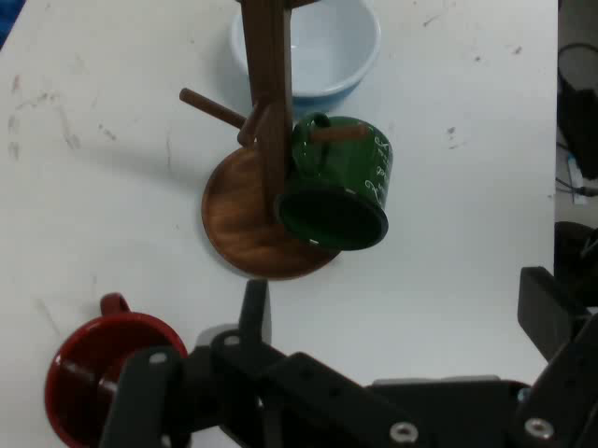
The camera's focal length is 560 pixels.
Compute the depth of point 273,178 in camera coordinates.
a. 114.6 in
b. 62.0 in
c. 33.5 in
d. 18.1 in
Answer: d
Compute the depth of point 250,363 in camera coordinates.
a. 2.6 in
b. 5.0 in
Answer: b
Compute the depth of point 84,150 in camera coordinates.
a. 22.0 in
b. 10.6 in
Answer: a
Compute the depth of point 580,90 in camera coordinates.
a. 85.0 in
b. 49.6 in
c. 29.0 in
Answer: b
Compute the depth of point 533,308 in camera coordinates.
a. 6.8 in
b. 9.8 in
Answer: a
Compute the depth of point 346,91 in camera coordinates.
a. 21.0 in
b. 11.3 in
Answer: a
